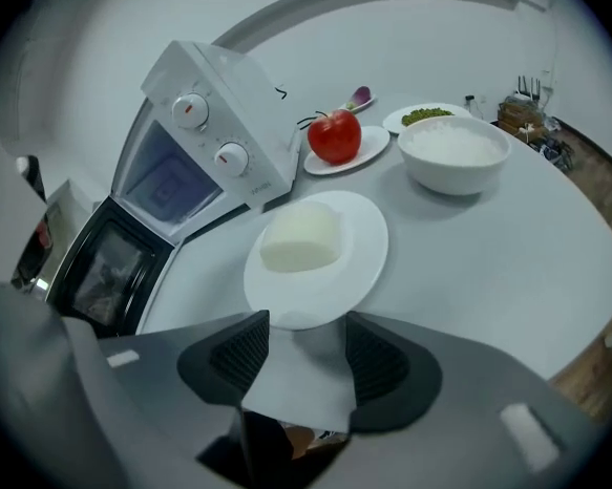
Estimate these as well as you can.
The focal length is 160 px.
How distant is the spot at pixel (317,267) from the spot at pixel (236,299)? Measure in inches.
~4.5 in
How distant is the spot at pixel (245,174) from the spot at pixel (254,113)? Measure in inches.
~3.5 in
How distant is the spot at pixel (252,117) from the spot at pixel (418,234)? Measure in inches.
~9.3 in
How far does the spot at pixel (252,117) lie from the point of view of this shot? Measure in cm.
~16.6 cm
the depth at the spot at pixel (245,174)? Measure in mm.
~198 mm
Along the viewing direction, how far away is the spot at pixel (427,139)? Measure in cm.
~12.6 cm
